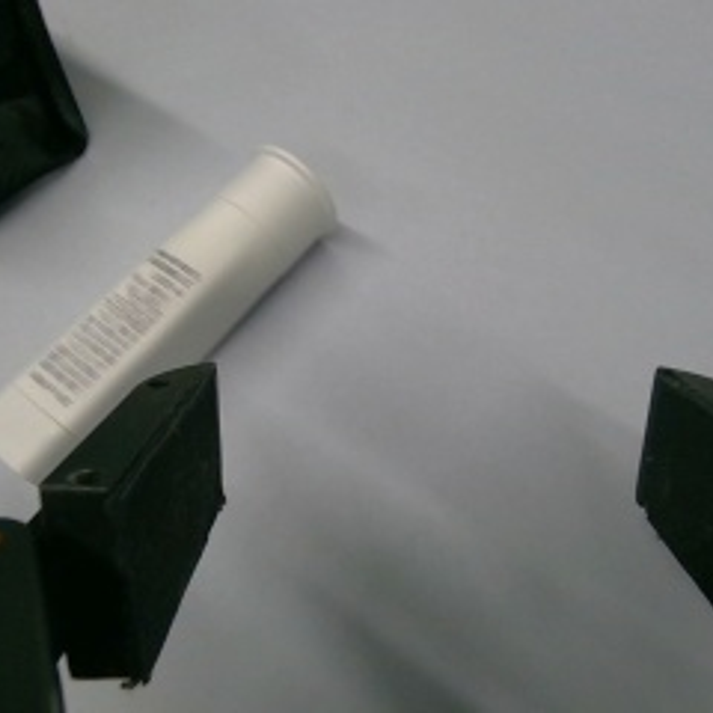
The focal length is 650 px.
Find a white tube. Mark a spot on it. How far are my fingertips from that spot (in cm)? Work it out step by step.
Where the fingertips would meet: at (418, 393), depth ≈ 11.2 cm
White tube: at (155, 325), depth ≈ 13.2 cm
Forward = object depth - fingertip depth = 13.2 - 11.2 = 2.0 cm
Right of the fingertips ≈ -5.2 cm
Down from the fingertips ≈ -1.3 cm
Distance = sqrt(forward^2 + right^2 + down^2) = sqrt(2.0^2 + (-5.2)^2 + (-1.3)^2) = 5.7 cm
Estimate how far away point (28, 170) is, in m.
0.178
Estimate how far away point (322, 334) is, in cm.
15.4
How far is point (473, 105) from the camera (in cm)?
19.2
